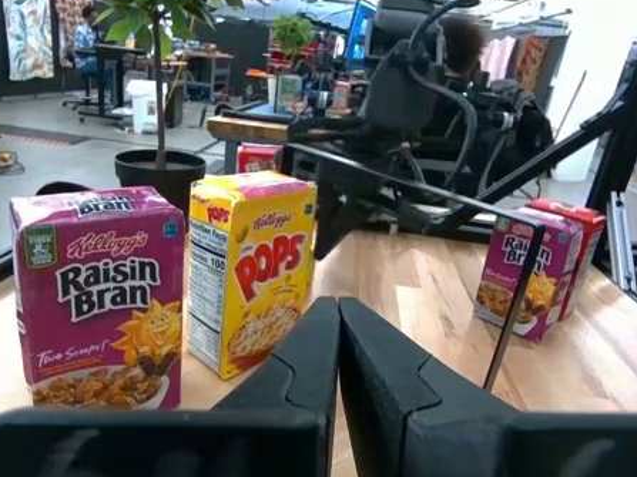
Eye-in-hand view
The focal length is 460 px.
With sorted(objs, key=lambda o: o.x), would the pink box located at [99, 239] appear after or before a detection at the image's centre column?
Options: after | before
before
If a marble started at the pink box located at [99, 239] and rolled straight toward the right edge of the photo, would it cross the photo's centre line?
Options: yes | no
yes
